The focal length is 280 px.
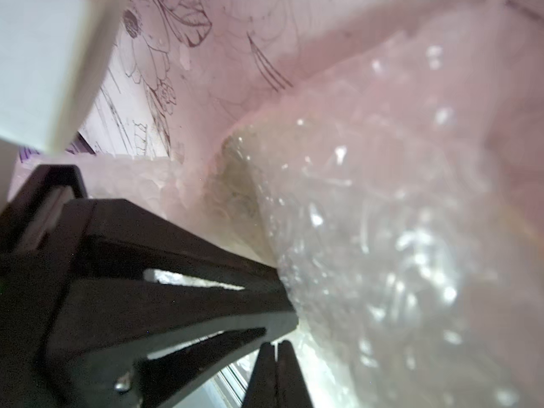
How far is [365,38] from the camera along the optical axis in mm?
73

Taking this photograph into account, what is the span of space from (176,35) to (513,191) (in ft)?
0.49

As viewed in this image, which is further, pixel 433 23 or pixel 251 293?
pixel 251 293

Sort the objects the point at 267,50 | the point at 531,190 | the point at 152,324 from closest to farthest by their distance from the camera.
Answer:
1. the point at 531,190
2. the point at 152,324
3. the point at 267,50

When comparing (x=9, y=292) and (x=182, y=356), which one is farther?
(x=182, y=356)

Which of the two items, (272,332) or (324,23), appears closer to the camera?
(324,23)

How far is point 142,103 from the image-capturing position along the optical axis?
0.21 meters

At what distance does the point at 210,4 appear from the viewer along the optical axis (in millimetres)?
115

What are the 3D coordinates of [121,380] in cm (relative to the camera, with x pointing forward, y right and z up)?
(8.6, -4.5, -4.9)

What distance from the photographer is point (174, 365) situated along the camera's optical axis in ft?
0.36

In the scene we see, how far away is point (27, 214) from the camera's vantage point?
98mm

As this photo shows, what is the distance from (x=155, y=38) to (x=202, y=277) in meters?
0.13

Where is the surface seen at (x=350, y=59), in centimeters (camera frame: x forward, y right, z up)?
(7.9, 2.2, 3.8)

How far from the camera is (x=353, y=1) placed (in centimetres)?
7.3

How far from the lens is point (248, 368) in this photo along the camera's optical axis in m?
0.23

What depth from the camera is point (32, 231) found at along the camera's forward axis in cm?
9.4

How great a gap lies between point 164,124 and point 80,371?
0.496 feet

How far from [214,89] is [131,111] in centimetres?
13.2

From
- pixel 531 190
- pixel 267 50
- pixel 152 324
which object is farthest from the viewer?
pixel 267 50

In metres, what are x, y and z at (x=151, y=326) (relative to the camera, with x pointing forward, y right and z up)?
(0.079, -0.033, -0.031)

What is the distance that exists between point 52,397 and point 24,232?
49mm

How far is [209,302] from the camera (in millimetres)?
93
